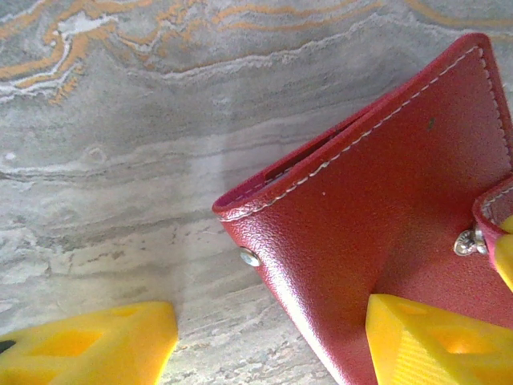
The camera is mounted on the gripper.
distance, fingertips to the red card holder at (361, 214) - 40 mm
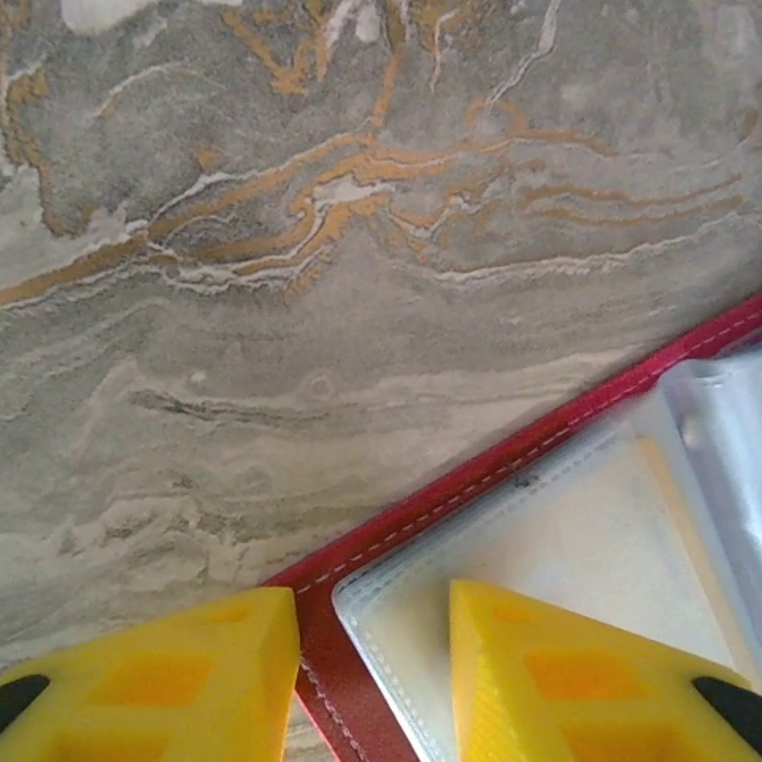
distance, fingertips to the red card holder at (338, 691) - 16 mm
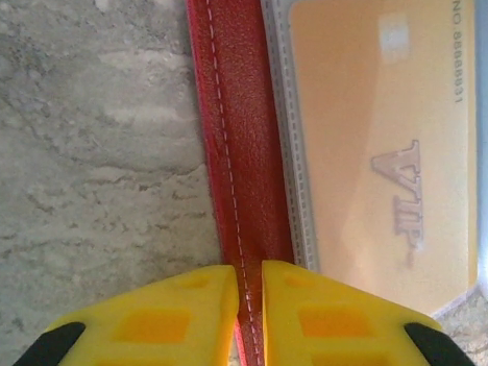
distance, fingertips to the tan-yellow credit card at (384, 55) - 59 mm
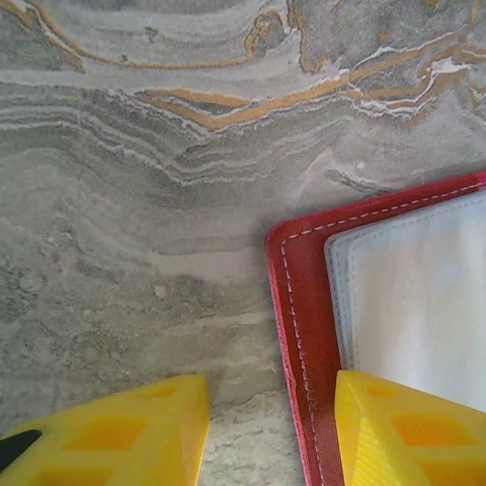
distance, fingertips to the red card holder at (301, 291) - 25 mm
